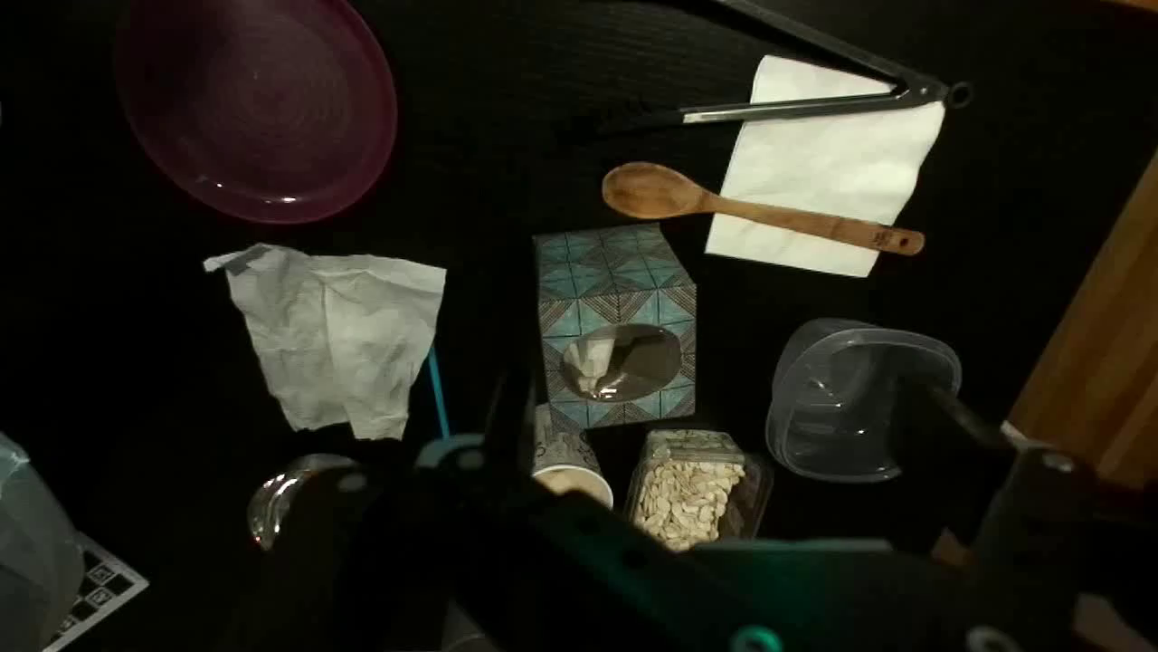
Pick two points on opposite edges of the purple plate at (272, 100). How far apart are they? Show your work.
Actual size ≈ 18.7 cm
Opposite edges: (125, 112), (397, 112)
Size in pixels = 397 − 125 = 272 px
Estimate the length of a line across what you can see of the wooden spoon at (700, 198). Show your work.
Actual size ≈ 25.2 cm
Opposite edges: (601, 185), (877, 223)
Size in pixels = √((877 − 601)² + (223 − 185)²) = 279 px
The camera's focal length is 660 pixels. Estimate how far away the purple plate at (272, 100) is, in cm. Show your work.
Distance from the camera = focal length × actual size ÷ size in pixels = 660 × 18.7 ÷ 272 = 45.4 cm
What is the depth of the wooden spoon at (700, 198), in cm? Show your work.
Distance from the camera = focal length × actual size ÷ size in pixels = 660 × 25.2 ÷ 279 = 59.6 cm
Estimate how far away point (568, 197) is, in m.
0.553
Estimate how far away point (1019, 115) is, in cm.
56.0
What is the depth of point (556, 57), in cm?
49.9
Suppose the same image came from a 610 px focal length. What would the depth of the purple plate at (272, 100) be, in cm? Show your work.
Distance from the camera = focal length × actual size ÷ size in pixels = 610 × 18.7 ÷ 272 = 41.9 cm
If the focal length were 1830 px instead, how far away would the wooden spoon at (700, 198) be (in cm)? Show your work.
Distance from the camera = focal length × actual size ÷ size in pixels = 1830 × 25.2 ÷ 279 = 165.3 cm
